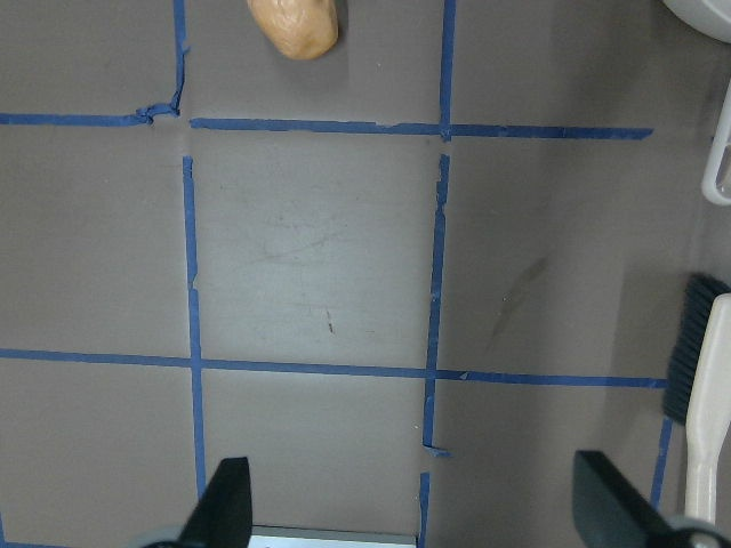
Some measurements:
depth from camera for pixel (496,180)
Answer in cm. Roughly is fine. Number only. 49
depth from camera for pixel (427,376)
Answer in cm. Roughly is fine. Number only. 54
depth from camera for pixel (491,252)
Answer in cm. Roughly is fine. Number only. 50
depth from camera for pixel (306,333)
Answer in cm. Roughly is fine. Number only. 53
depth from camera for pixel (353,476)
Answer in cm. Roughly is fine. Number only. 57
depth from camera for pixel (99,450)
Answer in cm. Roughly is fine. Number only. 57
